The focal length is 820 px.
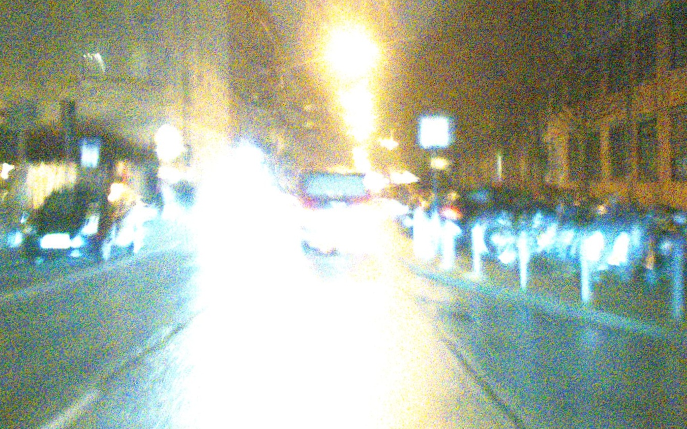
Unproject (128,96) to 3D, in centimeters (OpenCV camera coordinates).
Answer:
(-860, -451, 3296)

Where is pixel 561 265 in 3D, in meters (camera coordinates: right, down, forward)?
(3.90, 0.87, 14.66)

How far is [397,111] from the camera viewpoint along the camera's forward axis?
18.5 metres

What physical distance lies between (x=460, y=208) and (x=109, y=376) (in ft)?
45.6

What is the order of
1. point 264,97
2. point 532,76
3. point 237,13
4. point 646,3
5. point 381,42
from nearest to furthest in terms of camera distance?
1. point 381,42
2. point 532,76
3. point 646,3
4. point 237,13
5. point 264,97

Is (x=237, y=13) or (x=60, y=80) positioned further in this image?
(x=237, y=13)

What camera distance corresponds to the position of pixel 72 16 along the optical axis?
107 ft

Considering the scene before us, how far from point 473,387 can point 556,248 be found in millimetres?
9786

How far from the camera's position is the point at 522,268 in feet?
48.2

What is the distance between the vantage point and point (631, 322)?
9202 millimetres

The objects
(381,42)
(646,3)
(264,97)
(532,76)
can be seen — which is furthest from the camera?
(264,97)

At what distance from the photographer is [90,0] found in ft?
107

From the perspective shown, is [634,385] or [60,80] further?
[60,80]

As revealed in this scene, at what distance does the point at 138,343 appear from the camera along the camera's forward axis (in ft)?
26.1

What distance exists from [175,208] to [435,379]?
2928 centimetres

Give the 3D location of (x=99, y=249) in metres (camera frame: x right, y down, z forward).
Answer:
(-4.92, 0.67, 16.69)

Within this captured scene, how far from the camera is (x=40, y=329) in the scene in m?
8.85

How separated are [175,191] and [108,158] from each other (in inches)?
155

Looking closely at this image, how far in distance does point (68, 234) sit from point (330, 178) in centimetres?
643

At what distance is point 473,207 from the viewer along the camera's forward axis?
18471mm

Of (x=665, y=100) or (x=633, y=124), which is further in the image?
(x=633, y=124)

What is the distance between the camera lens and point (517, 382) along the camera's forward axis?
260 inches

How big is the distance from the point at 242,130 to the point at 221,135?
251 inches
